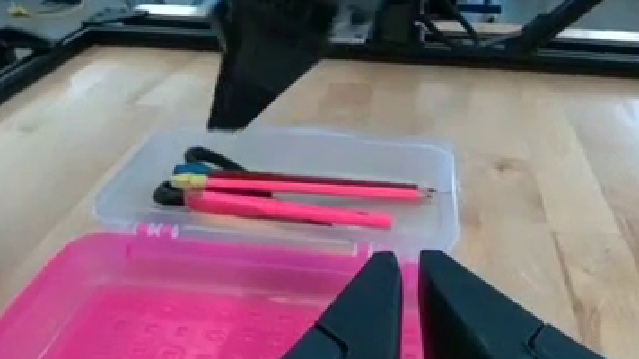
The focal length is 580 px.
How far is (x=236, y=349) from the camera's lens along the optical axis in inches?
11.88

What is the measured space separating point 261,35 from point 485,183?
8.34 inches

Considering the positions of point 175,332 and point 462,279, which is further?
point 175,332

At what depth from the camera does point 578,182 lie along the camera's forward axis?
0.436m

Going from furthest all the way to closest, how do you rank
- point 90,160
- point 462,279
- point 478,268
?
1. point 90,160
2. point 478,268
3. point 462,279

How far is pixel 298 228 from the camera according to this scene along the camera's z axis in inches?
14.86

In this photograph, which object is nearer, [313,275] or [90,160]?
[313,275]

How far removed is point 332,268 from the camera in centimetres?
32.6

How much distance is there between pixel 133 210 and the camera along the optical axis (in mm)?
411

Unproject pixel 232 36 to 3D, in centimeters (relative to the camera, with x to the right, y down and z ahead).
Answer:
(-4.8, -7.9, 32.5)

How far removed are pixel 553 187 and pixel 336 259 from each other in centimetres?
19.7

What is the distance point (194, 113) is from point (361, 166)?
0.183 metres

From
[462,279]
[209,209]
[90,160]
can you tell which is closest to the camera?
[462,279]

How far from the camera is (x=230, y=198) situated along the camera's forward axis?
0.389 metres

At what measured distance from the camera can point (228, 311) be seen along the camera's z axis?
0.324 m

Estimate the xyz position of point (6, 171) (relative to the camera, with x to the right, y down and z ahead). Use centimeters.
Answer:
(-24.2, -0.6, 46.1)

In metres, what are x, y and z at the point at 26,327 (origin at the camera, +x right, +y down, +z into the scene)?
(-0.146, 0.074, 0.298)

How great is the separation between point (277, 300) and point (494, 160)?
23.0 centimetres

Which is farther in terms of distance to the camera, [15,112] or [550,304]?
[15,112]

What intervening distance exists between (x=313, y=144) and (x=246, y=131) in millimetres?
64

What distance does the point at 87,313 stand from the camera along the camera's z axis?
1.063 ft

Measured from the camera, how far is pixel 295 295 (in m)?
0.330

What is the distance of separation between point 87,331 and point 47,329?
0.062 feet
